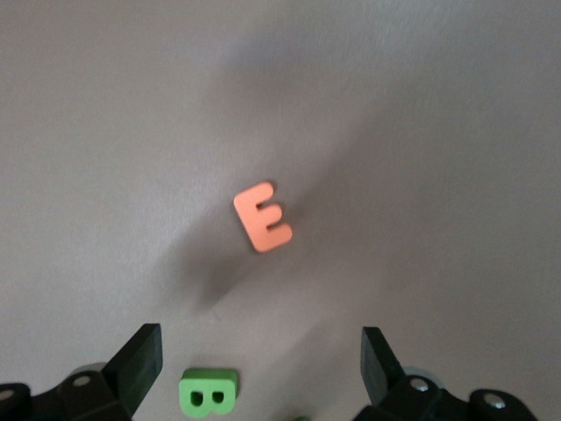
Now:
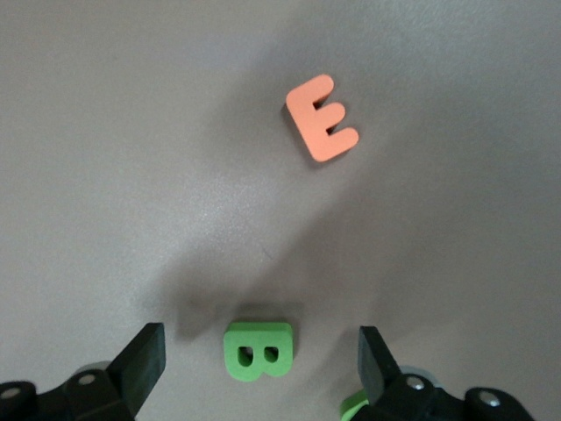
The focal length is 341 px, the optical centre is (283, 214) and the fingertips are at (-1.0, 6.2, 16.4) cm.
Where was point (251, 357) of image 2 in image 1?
[201, 399]
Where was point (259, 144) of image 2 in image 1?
[212, 240]
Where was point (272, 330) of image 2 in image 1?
[219, 378]
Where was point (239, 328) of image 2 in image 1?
[192, 376]
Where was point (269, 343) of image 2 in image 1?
[216, 389]
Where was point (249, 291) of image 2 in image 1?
[201, 346]
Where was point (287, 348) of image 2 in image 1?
[231, 393]
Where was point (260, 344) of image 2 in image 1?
[209, 389]
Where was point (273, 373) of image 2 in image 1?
[219, 411]
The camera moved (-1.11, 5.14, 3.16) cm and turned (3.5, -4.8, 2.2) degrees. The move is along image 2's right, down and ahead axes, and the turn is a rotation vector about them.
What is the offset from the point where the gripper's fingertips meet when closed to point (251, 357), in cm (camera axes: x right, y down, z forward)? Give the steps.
In image 1: (201, 399)
Lens distortion: small
Without the rotation = (201, 399) rotated by (-3.5, 4.8, -2.2) degrees = (236, 426)
Disparity in y = 426 - 357 = 69 px
Pixels from centre = 426 - 214 = 212 px
Depth = (focal length * move down - pixels from centre * move ahead) / disparity = (341 * 5.14 - 212 * 3.16) / 69 = (1752.74 - 669.92) / 69 = 1082.82 / 69 = 15.7 cm
Right of the camera = (x - centre x) * depth / focal length = (251 - 283) * 15.7 / 341 = -1.5 cm
Down from the camera = (y - centre y) * depth / focal length = (357 - 214) * 15.7 / 341 = 6.6 cm
From the fingertips = (right, down, depth) - fingertips = (-1.5, 6.6, 15.7) - (-1.0, 6.2, 16.4) = (-0.5, 0.4, -0.7) cm
Between the fingers? yes
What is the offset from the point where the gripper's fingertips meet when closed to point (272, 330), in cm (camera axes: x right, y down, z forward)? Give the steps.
In image 1: (219, 378)
Lens distortion: small
Without the rotation = (219, 378) rotated by (-3.5, 4.8, -2.2) degrees = (253, 404)
Disparity in y = 404 - 330 = 74 px
Pixels from centre = 404 - 214 = 190 px
Depth = (focal length * move down - pixels from centre * move ahead) / disparity = (341 * 5.14 - 190 * 3.16) / 74 = (1752.74 - 600.4) / 74 = 1152.34 / 74 = 15.6 cm
Right of the camera = (x - centre x) * depth / focal length = (272 - 283) * 15.6 / 341 = -0.5 cm
Down from the camera = (y - centre y) * depth / focal length = (330 - 214) * 15.6 / 341 = 5.3 cm
From the fingertips = (right, down, depth) - fingertips = (-0.5, 5.3, 15.6) - (-1.0, 6.2, 16.4) = (0.5, -0.9, -0.8) cm
Between the fingers? yes
